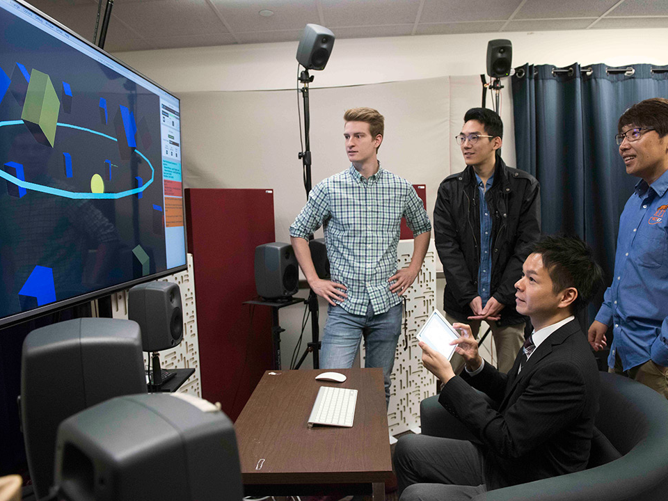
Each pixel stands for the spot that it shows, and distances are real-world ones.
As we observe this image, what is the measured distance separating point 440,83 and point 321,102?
3.08 ft

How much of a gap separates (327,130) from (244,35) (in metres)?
0.95

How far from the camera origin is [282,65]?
372 cm

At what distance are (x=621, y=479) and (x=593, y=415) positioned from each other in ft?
0.63

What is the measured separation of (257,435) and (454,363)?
4.46 ft

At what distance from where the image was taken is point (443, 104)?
140 inches

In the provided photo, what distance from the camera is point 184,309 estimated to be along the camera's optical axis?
8.24ft

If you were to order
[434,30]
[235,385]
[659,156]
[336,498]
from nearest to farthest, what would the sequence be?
[659,156], [336,498], [235,385], [434,30]

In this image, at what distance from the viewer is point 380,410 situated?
1.42 m

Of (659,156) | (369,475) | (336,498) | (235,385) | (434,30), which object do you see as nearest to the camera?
(369,475)

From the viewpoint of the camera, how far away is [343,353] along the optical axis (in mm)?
2173

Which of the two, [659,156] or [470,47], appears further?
[470,47]

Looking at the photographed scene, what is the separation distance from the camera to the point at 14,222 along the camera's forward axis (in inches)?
47.4

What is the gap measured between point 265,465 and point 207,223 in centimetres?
183

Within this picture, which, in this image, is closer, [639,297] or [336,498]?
[639,297]

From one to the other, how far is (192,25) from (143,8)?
376 millimetres

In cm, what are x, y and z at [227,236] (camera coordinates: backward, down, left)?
(-284, -9, 66)

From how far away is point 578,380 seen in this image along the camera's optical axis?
1.19m

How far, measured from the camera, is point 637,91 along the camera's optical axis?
133 inches

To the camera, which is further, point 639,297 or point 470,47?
point 470,47

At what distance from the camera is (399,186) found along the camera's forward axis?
230 cm

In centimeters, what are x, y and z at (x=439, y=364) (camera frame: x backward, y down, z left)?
(-144, 36, -34)

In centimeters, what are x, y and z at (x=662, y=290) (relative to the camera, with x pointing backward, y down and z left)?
(-161, 14, -119)
